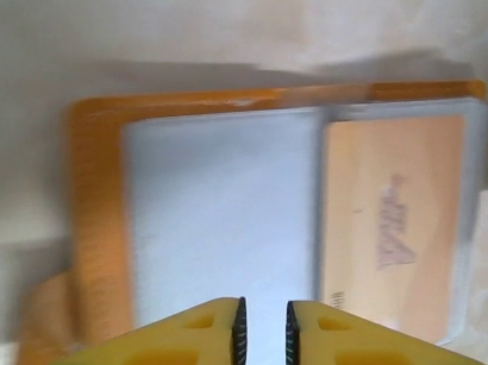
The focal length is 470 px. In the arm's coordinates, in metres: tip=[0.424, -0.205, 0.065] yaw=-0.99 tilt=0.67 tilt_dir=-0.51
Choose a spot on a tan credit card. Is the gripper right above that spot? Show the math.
Tan credit card: pixel (392, 170)
Where the gripper would land: (190, 264)
Error right in the picture ≈ 0.068 m
Error up in the picture ≈ 0.019 m
Picture right, in the arm's axes = (cos(yaw), sin(yaw)) = (cos(-0.99), sin(-0.99)) = (0.549, -0.836)
Picture up, in the arm's axes = (-sin(yaw), cos(yaw)) = (0.836, 0.549)
Move = error right × picture right + error up × picture up = 0.068 × (0.549, -0.836) + 0.019 × (0.836, 0.549) = (0.053, -0.046) m
New position = tip + move = (0.424, -0.205) + (0.053, -0.046) = (0.477, -0.251) m
Length of the move = √(0.053² + (-0.046)²) = 0.070 m
Lined up (within 0.02 m)? 0.070 ≥ 0.02, so no
